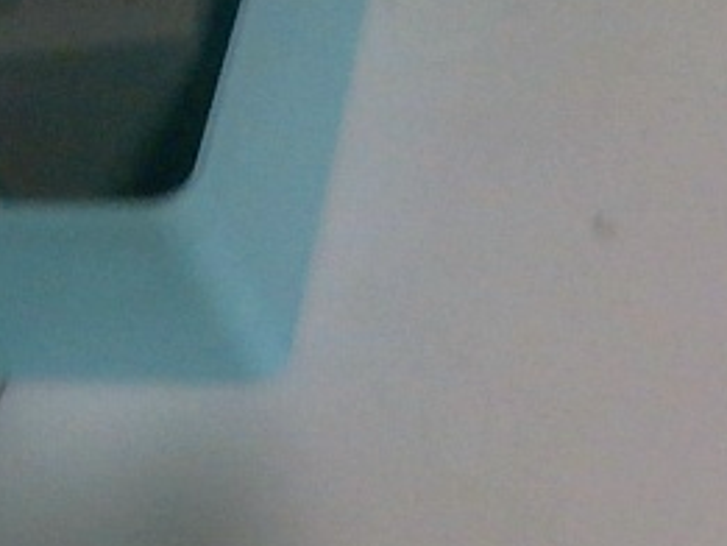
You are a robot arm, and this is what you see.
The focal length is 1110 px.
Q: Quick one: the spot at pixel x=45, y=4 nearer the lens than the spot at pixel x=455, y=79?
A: yes
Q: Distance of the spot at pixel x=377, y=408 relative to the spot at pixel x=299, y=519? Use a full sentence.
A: As the crow flies, the spot at pixel x=299, y=519 to the spot at pixel x=377, y=408 is 4.4 centimeters.
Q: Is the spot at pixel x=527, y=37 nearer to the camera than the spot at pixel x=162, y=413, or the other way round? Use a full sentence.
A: Between the spot at pixel x=162, y=413 and the spot at pixel x=527, y=37, the one more in the foreground is the spot at pixel x=162, y=413.
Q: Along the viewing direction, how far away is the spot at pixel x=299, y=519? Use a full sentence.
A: The spot at pixel x=299, y=519 lies at roughly 34.5 centimeters from the camera.
